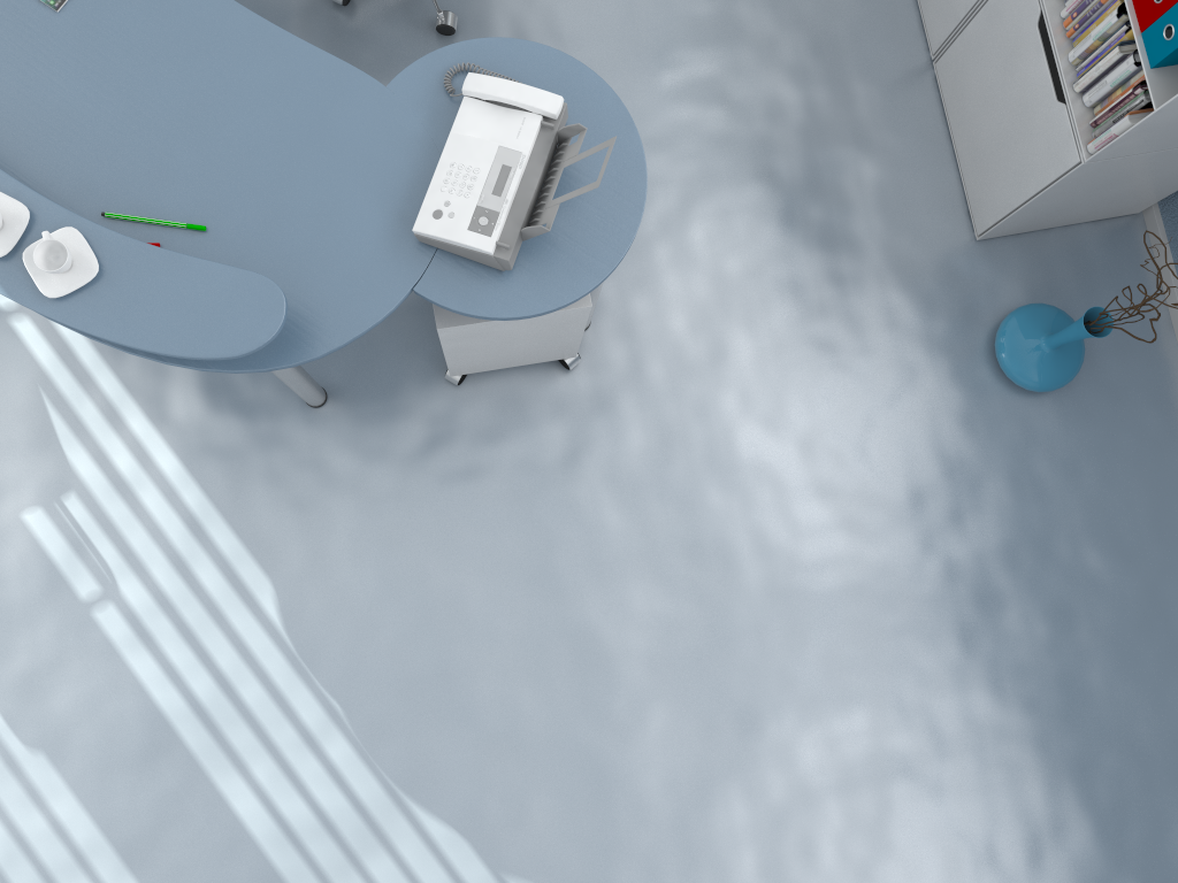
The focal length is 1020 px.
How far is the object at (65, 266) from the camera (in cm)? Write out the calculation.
Edges: (43, 231), (76, 289)
True size ≈ 12.7 cm
Size in pixels = √((76 − 43)² + (289 − 231)²) = 67 px
Depth = focal length × true size / size in pixels = 1020 × 12.7 / 67 = 193.3 cm
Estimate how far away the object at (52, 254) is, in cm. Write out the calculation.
Edges: (49, 232), (49, 273)
True size ≈ 7.5 cm
Size in pixels = 273 − 232 = 41 px
Depth = focal length × true size / size in pixels = 1020 × 7.5 / 41 = 186.6 cm
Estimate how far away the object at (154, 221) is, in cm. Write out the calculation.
Edges: (102, 214), (206, 228)
True size ≈ 21.5 cm
Size in pixels = √((206 − 102)² + (228 − 214)²) = 105 px
Depth = focal length × true size / size in pixels = 1020 × 21.5 / 105 = 208.9 cm
